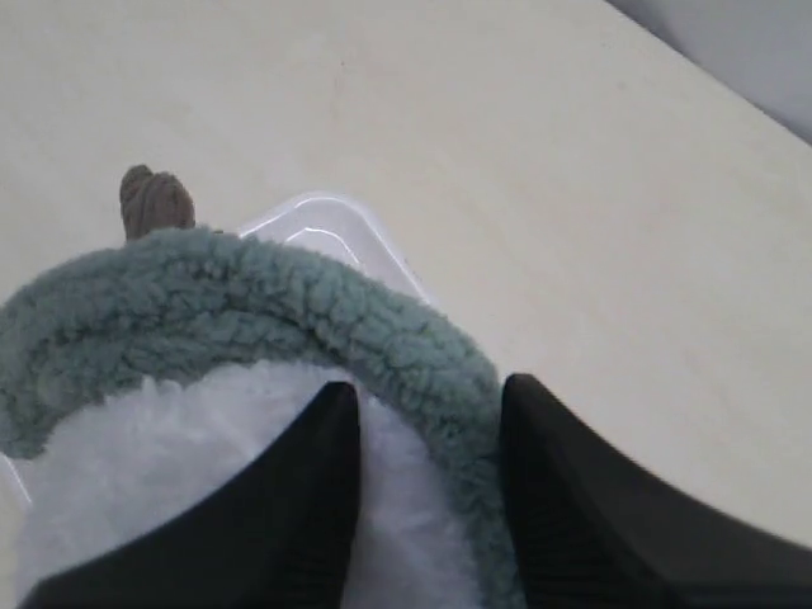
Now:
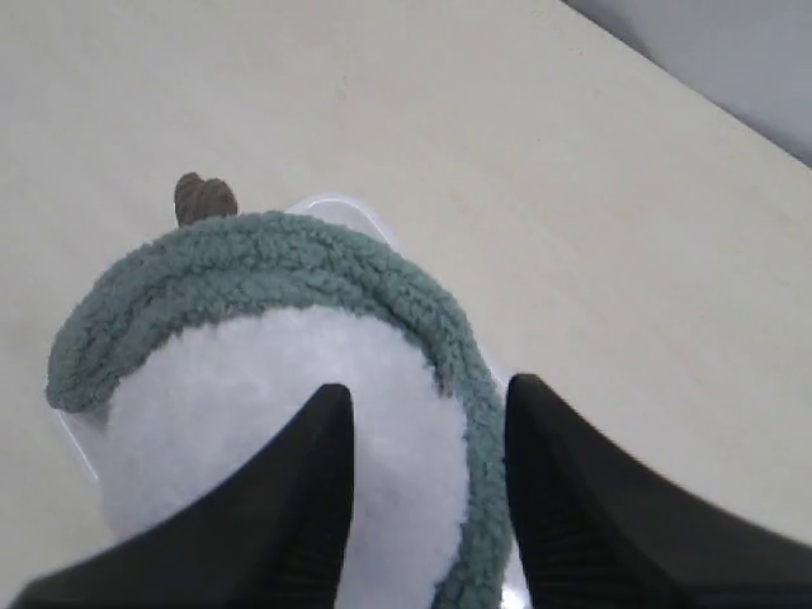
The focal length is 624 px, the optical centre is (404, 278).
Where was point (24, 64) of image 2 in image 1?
out of view
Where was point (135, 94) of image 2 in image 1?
[104, 75]
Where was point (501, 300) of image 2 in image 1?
[511, 319]
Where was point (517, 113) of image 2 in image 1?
[533, 109]
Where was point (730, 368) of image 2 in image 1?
[769, 405]
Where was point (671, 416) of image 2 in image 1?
[703, 459]
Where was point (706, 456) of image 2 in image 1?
[741, 506]
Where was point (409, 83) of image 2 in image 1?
[413, 71]
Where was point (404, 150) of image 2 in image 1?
[405, 146]
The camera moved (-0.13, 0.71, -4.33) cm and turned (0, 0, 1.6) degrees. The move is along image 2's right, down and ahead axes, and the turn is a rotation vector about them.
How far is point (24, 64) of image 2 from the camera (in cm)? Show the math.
Same point in image 1: out of view, so can't triangulate
Estimated depth ~ 39.0 cm
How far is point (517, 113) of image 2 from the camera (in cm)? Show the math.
Same point in image 1: (533, 109)
Lens distortion: small
With the camera's turn undone = (533, 109) rotated by (0, 0, -1.6) degrees = (528, 105)
Shift in x = 528 - 517 = 11 px
Pixels from centre = 528 - 404 = 124 px
Depth = (focal length * move right - pixels from centre * move ahead) / shift = (624 * (-0.13) - 124 * (-4.33)) / 11 = (-81.12 - (-536.92)) / 11 = 455.8 / 11 = 41.4 cm
